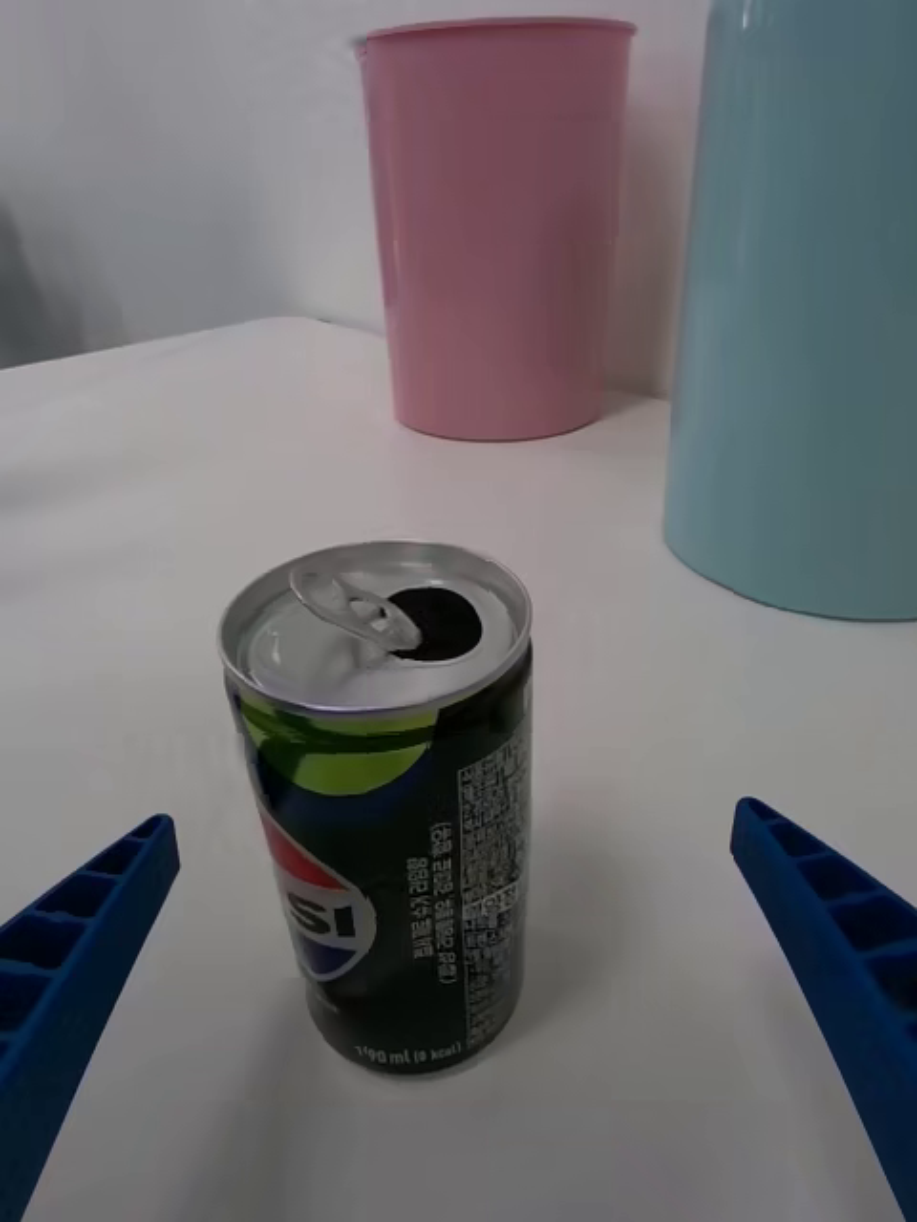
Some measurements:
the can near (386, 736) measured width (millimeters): 47
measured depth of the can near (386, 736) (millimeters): 108
